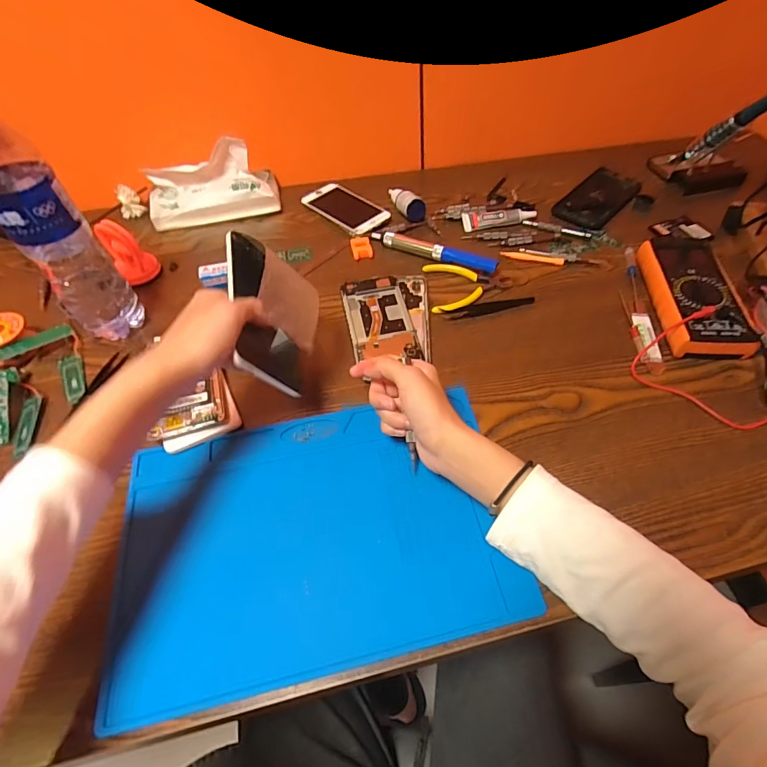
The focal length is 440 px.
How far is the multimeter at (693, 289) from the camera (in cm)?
51.5
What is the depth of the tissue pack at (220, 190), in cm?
62.0
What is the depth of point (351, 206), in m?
0.638
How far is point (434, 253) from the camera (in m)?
0.570
